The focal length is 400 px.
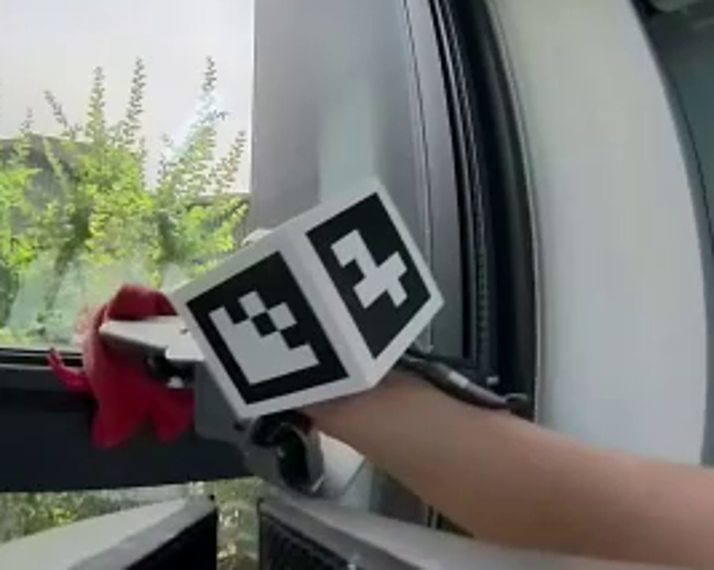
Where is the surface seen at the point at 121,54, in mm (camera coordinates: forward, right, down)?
(368, -249, -269)

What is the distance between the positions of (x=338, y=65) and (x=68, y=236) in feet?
1.696

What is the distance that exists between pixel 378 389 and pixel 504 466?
0.062 metres

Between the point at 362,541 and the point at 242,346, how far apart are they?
0.291 ft

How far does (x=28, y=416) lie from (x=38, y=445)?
0.074 feet

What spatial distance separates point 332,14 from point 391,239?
0.664 meters

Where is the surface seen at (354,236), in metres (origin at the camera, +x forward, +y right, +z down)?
(0.150, -0.001, -0.018)

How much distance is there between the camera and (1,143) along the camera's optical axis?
0.267 meters

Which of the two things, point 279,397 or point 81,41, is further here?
point 81,41

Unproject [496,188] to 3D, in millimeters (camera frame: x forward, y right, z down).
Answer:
(621, 212, -143)

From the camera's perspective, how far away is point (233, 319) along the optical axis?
0.472 feet

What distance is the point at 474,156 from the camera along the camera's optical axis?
612 millimetres

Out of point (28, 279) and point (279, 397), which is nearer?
point (279, 397)

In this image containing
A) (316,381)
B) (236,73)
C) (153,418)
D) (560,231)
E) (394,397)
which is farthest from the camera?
(560,231)

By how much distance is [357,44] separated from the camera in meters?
0.681

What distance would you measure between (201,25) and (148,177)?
23.7 centimetres

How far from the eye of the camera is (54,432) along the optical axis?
0.213 metres

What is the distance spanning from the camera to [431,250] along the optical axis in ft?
2.119

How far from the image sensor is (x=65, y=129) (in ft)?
1.046

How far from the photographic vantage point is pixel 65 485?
214 millimetres

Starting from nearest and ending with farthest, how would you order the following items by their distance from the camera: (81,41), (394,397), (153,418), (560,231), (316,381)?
(316,381)
(394,397)
(153,418)
(81,41)
(560,231)

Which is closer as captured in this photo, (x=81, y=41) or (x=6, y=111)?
(x=6, y=111)

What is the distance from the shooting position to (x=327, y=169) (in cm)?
59.7
